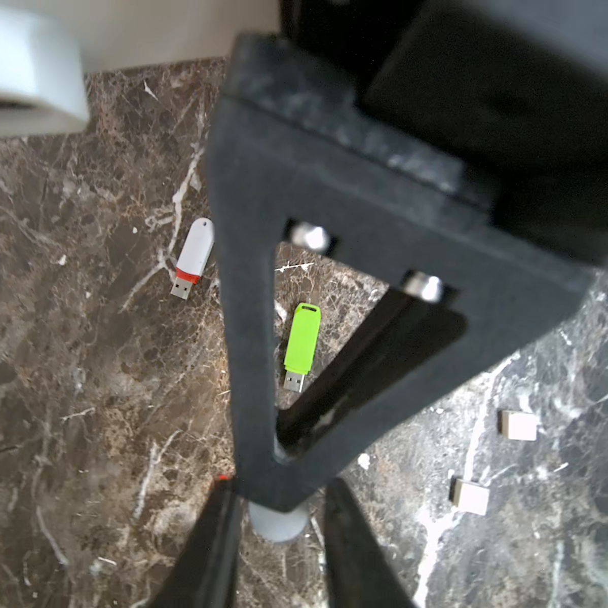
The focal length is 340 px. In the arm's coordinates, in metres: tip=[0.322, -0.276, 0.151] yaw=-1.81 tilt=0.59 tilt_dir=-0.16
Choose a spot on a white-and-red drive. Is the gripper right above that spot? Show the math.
White-and-red drive: pixel (194, 259)
Where the gripper would land: (291, 408)
Error right in the image: about -0.066 m
Error up in the image: about 0.097 m
Image right, in the arm's axes = (cos(yaw), sin(yaw)) = (cos(-1.81), sin(-1.81)) = (-0.237, -0.972)
Image up, in the arm's axes = (-sin(yaw), cos(yaw)) = (0.972, -0.237)
Move = error right * image right + error up * image up = -0.066 * (-0.237, -0.972) + 0.097 * (0.972, -0.237) = (0.110, 0.041) m
Goal = tip + move = (0.322, -0.276) + (0.110, 0.041) = (0.432, -0.235) m
Distance to move = sqrt(0.110^2 + 0.041^2) = 0.117 m
Lined up (within 0.02 m)? 0.117 >= 0.02, so no
